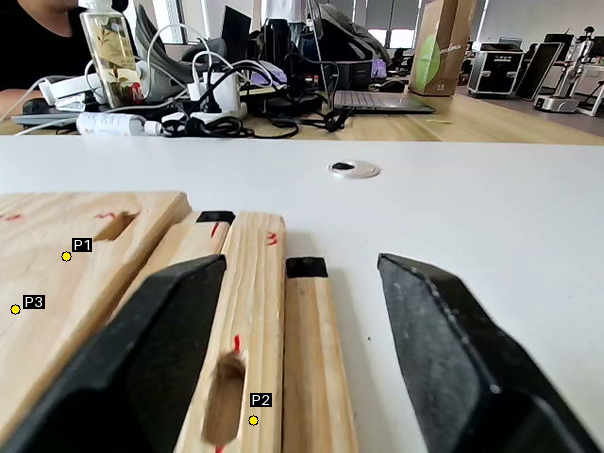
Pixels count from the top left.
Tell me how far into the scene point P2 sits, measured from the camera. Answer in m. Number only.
0.087
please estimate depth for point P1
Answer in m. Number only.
0.149
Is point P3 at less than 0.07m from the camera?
no
